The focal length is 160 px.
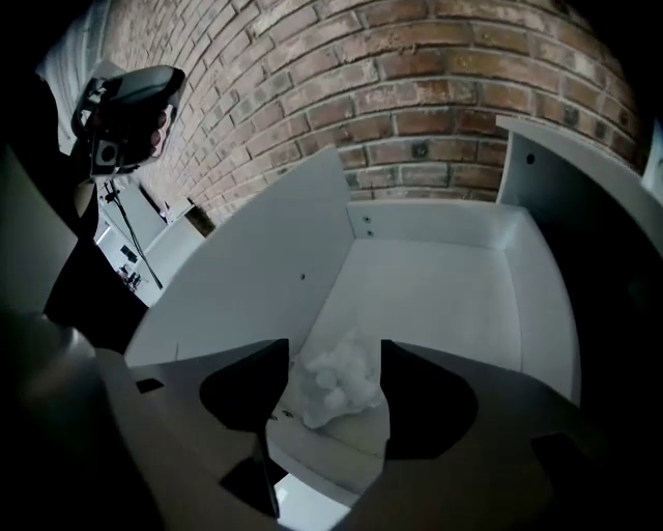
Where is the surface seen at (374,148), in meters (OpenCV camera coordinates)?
(0.095, -0.261, 0.303)

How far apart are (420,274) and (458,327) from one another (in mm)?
92

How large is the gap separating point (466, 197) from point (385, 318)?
0.350 meters

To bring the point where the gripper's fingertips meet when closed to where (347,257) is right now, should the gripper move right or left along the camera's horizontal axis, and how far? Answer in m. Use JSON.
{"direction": "right", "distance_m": 0.035}

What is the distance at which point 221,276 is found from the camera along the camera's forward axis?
0.114 meters

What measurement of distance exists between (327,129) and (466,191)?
354mm

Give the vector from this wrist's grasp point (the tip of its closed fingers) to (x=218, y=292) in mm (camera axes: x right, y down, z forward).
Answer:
(-88, -29, 6)

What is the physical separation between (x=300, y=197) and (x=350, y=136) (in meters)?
0.255

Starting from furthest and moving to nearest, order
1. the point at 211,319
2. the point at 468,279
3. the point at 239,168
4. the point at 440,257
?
the point at 239,168 → the point at 440,257 → the point at 468,279 → the point at 211,319

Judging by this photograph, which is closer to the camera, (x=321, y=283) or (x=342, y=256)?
(x=321, y=283)

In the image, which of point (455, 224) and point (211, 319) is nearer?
point (211, 319)

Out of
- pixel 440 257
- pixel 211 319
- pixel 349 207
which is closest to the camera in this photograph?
pixel 211 319

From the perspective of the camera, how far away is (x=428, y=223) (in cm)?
22.7

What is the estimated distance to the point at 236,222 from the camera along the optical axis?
0.121 metres

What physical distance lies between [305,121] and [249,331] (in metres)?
0.440

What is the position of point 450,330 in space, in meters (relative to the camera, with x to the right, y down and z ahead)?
(0.142, 0.080, 0.155)

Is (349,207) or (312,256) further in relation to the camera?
(349,207)

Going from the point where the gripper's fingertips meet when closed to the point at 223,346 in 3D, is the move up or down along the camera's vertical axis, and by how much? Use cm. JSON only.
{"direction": "down", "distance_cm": 2.2}

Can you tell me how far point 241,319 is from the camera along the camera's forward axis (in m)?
0.132

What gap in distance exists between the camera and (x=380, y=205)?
0.793 ft

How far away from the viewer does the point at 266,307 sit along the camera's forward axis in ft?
0.512

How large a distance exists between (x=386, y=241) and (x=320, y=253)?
0.438ft

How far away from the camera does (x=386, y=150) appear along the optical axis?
0.969 ft

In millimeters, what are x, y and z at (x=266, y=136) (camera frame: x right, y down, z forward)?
(-189, -367, 358)

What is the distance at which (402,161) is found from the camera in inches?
11.79

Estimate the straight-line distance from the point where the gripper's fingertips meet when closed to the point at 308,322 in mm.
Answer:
115

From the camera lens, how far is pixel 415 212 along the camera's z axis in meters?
0.225
